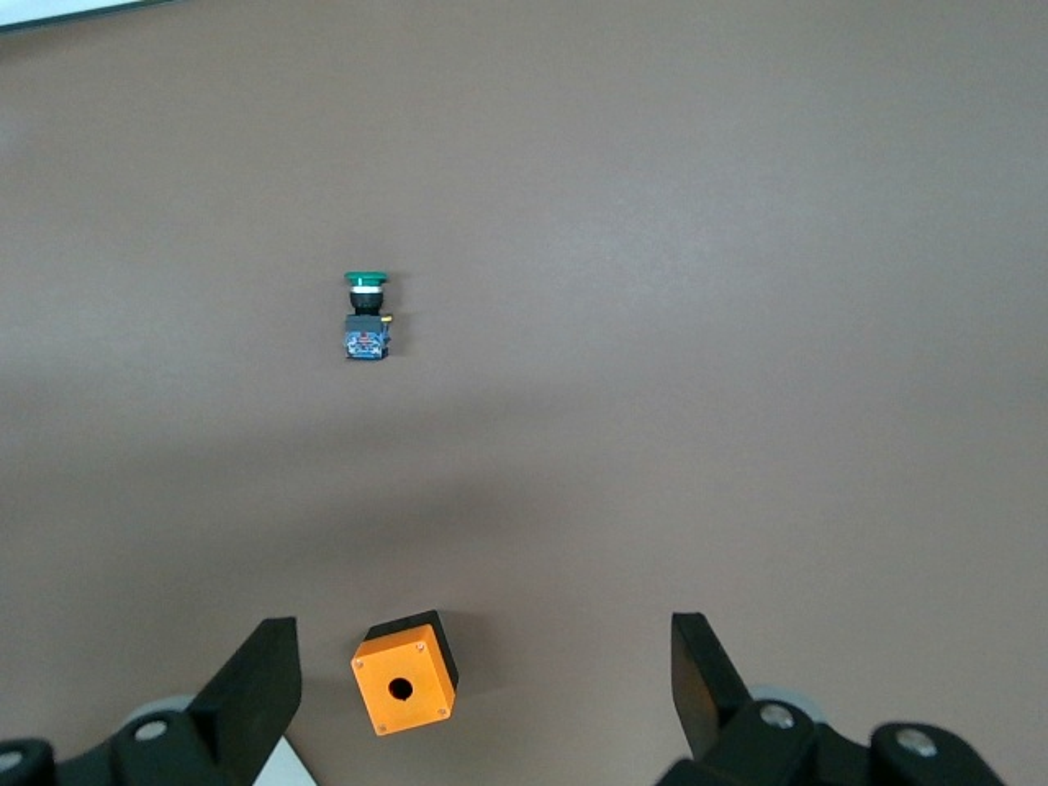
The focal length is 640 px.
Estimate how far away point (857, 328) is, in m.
0.58
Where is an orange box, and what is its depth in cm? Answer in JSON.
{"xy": [403, 675], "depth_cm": 57.4}
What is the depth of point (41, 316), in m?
0.60
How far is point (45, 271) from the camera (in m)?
0.60
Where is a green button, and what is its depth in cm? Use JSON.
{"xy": [365, 316], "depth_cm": 56.7}
